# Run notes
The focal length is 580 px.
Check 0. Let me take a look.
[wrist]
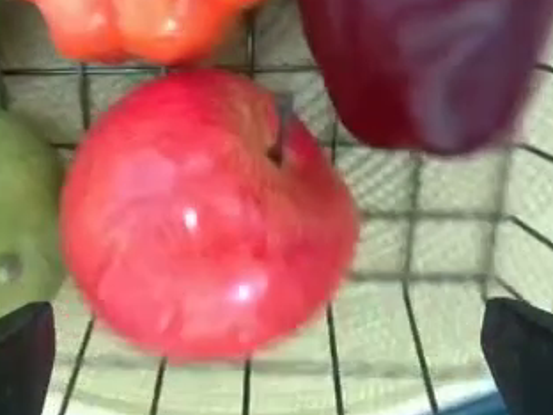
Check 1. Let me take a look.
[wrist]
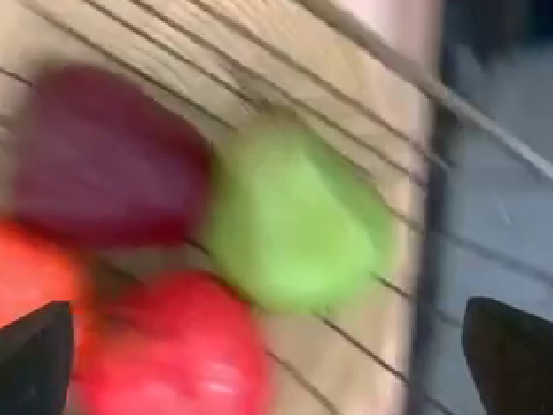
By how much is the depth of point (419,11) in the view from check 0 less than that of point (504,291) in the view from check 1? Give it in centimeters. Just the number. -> 20.6
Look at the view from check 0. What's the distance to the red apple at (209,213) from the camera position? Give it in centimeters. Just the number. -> 12.7
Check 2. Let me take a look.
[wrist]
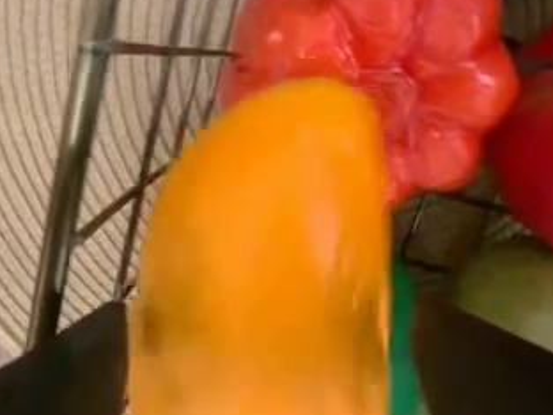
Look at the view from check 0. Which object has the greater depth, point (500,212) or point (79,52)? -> point (500,212)
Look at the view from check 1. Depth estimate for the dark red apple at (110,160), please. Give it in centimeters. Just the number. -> 20.0
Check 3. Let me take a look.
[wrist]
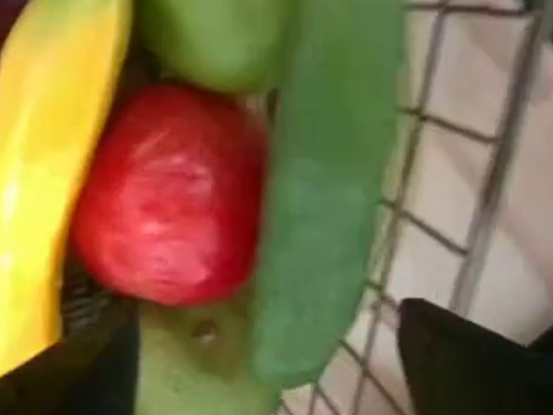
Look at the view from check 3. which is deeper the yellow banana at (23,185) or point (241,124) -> point (241,124)
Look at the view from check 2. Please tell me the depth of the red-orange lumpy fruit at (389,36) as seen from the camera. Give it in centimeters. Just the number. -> 14.9
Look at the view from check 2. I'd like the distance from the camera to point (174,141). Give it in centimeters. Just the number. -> 20.7
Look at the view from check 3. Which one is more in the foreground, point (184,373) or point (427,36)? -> point (184,373)
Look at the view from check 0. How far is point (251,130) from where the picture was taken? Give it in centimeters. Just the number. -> 13.6
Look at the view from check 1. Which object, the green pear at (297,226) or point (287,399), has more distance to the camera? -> point (287,399)
